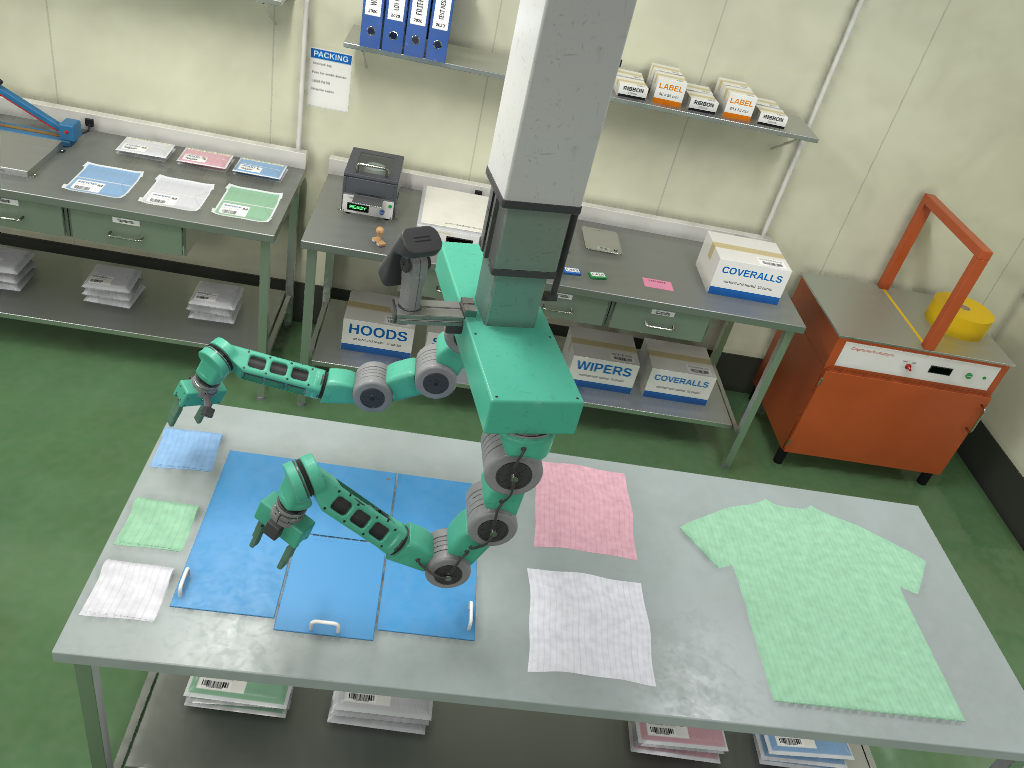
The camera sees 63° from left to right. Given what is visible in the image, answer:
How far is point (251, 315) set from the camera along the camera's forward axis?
389.7 centimetres

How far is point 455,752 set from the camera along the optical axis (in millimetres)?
2390

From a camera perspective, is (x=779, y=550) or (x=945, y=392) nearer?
(x=779, y=550)

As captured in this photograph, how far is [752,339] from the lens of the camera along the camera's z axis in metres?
4.397

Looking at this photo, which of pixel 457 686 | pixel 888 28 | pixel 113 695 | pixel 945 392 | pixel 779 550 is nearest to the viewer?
pixel 457 686

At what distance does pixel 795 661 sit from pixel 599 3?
5.208 feet

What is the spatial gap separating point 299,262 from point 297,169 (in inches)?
20.16

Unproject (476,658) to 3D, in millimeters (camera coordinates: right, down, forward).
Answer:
(-80, 620, 1888)

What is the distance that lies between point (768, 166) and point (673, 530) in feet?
7.103

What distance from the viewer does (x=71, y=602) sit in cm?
274.8

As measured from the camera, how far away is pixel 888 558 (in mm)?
2439

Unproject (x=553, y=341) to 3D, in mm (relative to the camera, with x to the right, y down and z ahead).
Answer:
(84, -86, 1687)

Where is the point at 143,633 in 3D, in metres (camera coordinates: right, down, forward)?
(-0.781, 0.529, 1.771)

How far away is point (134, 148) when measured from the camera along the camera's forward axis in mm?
3497

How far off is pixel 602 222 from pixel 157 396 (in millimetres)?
2145

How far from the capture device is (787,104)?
366.3 centimetres

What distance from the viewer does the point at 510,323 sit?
169.3cm

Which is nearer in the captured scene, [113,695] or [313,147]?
[113,695]

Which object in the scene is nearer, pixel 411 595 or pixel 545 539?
pixel 411 595

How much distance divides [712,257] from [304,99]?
1.888m

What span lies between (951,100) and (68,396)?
400.9 cm

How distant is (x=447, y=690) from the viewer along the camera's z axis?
1.809m

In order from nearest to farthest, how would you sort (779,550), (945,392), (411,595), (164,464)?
(411,595), (164,464), (779,550), (945,392)
